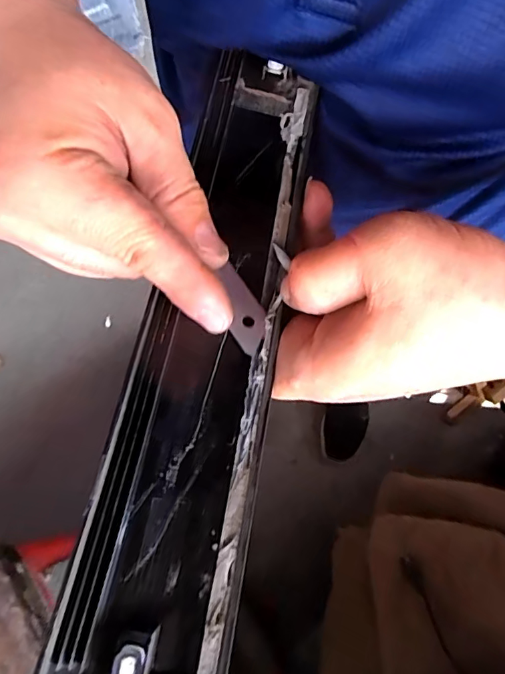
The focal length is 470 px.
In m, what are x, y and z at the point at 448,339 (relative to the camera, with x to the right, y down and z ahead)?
(0.072, 0.000, 0.165)

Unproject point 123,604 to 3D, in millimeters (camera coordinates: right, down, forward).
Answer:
(-42, 89, 183)

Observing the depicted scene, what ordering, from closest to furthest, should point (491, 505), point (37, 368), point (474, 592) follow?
point (474, 592) → point (491, 505) → point (37, 368)

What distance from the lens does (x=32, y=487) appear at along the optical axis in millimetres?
1207

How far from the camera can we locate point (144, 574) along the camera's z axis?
18.7 centimetres

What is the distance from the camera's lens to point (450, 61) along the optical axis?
0.523 feet

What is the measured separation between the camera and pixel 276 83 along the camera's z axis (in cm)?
22.9

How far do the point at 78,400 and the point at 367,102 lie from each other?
122.4cm

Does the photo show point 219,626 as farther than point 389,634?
No

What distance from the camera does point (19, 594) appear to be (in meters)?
0.459

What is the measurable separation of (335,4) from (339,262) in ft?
0.345

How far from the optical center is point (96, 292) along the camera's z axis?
1337 mm

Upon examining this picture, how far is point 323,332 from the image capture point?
18.6 centimetres

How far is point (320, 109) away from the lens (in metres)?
0.224

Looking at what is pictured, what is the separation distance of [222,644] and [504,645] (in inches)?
23.48

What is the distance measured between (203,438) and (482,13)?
189 millimetres

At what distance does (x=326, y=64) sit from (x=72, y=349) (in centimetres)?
124.6

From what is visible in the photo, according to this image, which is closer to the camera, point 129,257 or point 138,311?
point 129,257

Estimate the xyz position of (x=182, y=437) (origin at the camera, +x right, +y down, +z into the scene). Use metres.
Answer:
(-0.026, 0.038, 0.199)

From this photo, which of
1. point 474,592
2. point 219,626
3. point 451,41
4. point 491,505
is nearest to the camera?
point 451,41

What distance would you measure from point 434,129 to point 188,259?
0.136m

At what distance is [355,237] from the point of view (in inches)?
6.55

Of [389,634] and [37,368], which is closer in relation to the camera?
[389,634]
